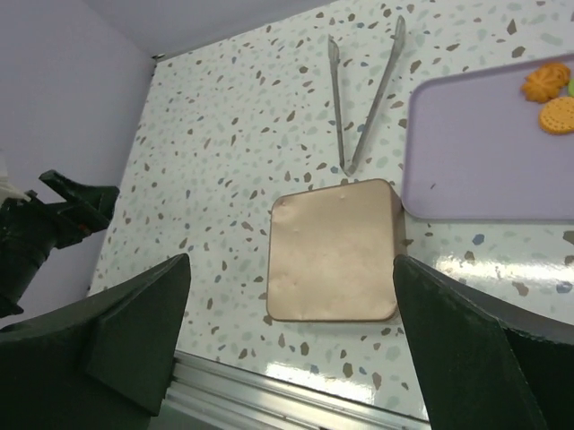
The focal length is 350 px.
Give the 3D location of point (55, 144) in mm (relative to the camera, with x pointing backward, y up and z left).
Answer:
(-798, 174, 547)

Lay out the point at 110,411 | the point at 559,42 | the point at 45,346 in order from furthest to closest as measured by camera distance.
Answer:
the point at 559,42 → the point at 110,411 → the point at 45,346

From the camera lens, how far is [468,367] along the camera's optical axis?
0.086 metres

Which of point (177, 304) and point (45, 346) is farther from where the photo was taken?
point (177, 304)

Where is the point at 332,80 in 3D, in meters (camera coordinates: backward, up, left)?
(-0.604, 0.241, -0.066)

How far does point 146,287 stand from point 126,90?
1013mm

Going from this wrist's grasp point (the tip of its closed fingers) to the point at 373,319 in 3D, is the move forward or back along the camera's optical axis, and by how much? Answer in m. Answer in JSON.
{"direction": "forward", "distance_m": 0.259}

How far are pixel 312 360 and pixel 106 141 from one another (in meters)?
0.763

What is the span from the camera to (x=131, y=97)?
963 mm

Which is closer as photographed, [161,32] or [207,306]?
[207,306]

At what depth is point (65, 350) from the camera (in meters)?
0.068

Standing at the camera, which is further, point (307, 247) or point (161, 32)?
point (161, 32)

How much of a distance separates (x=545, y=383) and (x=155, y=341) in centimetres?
10.2

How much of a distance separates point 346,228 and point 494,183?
0.650ft

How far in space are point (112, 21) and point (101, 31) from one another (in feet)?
0.129

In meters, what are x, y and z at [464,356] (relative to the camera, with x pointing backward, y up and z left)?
(-0.088, -0.034, -0.043)

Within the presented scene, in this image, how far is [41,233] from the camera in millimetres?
433

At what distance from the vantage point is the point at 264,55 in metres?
0.752

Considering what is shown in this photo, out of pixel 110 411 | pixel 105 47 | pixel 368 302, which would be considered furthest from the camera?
pixel 105 47

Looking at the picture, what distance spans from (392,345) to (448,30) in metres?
0.484

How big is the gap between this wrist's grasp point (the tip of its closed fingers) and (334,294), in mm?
305

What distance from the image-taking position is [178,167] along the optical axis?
0.783 m

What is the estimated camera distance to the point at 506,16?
1.668 feet

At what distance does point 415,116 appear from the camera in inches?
20.93

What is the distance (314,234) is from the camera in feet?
1.576

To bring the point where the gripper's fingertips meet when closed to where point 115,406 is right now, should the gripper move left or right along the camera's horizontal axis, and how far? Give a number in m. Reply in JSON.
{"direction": "left", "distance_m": 0.043}

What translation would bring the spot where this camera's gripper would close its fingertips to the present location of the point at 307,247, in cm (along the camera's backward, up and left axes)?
(-32.9, -1.9, -1.9)
